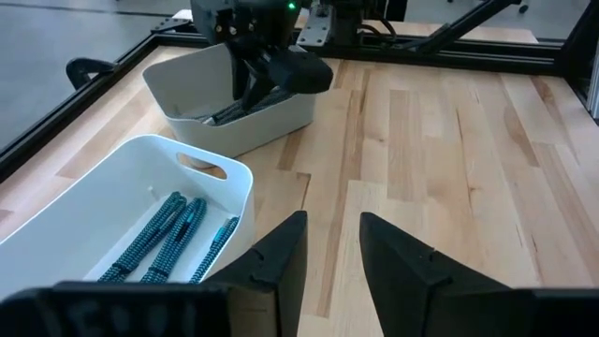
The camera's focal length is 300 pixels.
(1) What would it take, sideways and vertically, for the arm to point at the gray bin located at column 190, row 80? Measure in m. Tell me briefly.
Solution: 0.168m left and 0.032m up, roughly.
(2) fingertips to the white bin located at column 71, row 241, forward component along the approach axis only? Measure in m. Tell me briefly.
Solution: Close to 0.124m.
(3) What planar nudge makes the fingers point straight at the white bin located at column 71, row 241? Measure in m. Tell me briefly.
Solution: Roughly 0.208m left and 0.089m down.
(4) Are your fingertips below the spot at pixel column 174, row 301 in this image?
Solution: No.
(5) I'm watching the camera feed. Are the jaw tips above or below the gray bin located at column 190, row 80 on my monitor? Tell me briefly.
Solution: The jaw tips appear below the gray bin located at column 190, row 80 in the camera image.
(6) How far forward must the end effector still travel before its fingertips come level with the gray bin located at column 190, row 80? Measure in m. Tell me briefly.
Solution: 0.344m forward.
